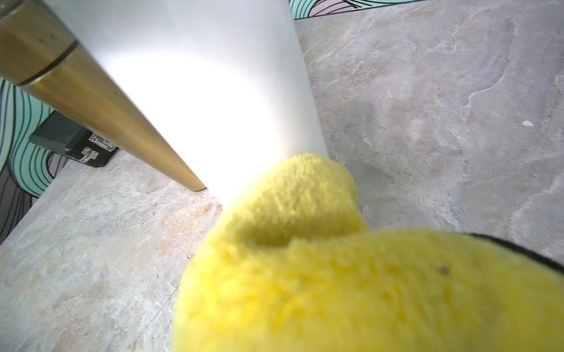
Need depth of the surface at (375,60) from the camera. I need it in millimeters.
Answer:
333mm
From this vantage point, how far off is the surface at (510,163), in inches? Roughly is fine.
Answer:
8in
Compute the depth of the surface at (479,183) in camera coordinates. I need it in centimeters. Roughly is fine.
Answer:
21cm
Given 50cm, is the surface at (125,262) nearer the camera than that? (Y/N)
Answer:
Y
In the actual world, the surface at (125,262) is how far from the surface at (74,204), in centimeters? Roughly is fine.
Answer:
21cm
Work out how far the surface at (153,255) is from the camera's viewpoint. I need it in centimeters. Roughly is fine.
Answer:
28cm
